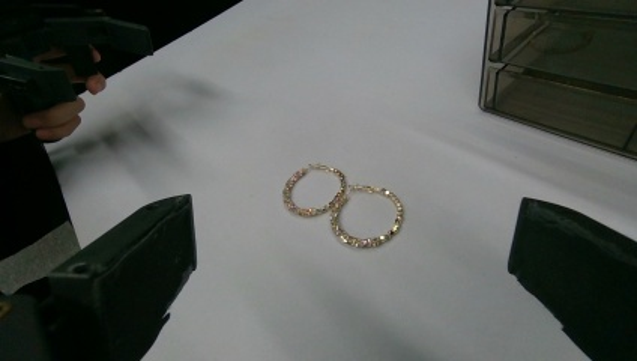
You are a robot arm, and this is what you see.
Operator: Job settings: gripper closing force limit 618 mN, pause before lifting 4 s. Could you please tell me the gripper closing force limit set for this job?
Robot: The gripper closing force limit is 618 mN.
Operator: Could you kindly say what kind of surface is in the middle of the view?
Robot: It is a plain, smooth, whitish-grey tabletop.
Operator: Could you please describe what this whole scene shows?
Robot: Two beaded, gold-toned hoops lie on a pale tabletop between the dark jaws of a gripper. A smoky see-through drawer box stands at the upper right. At the upper left, part of a person's hand can be seen by another dark gripper-like device.
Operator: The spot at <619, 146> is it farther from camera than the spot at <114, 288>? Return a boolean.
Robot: true
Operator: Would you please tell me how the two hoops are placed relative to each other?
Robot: They lie right next to each other, touching or slightly overlapping.
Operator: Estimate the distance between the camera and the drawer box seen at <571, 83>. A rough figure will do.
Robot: roughly 0.17 metres
